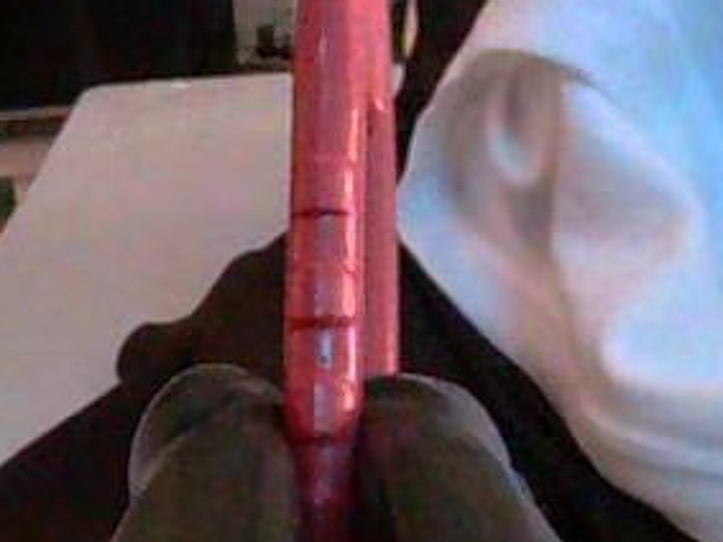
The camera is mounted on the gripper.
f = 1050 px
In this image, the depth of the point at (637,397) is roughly 20.1 cm.
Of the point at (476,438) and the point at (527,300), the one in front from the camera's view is the point at (476,438).
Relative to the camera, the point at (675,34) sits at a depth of 24.4 cm.
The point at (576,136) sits 23.9 cm from the camera.
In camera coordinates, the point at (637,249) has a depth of 22.6 cm.
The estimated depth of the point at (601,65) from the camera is 24.1 cm.
